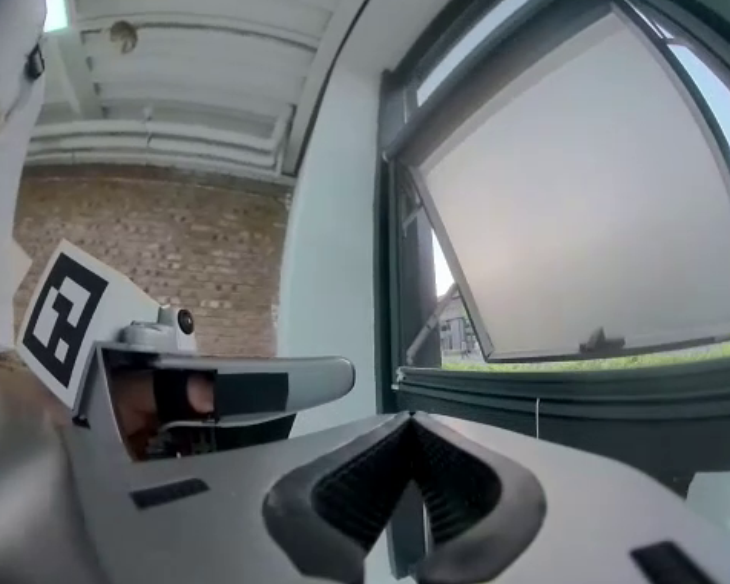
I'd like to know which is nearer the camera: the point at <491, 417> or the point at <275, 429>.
point at <275, 429>
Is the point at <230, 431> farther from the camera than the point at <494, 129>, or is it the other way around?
point at <494, 129>
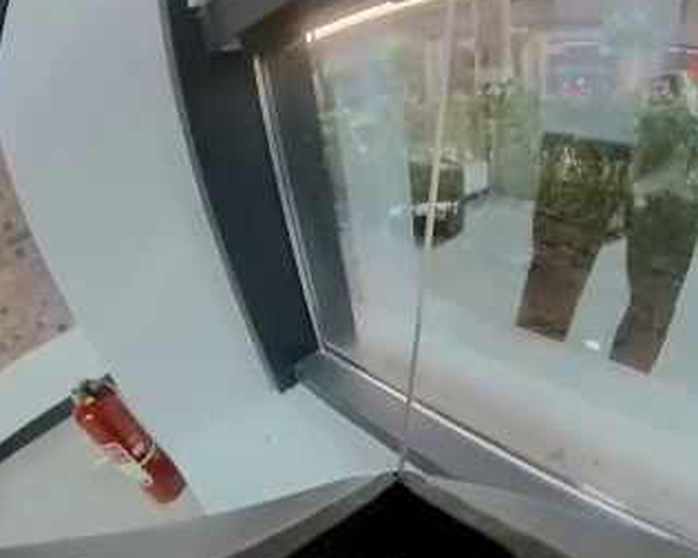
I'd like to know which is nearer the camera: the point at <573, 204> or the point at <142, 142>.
point at <573, 204>
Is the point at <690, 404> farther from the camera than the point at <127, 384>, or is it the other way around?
point at <127, 384>
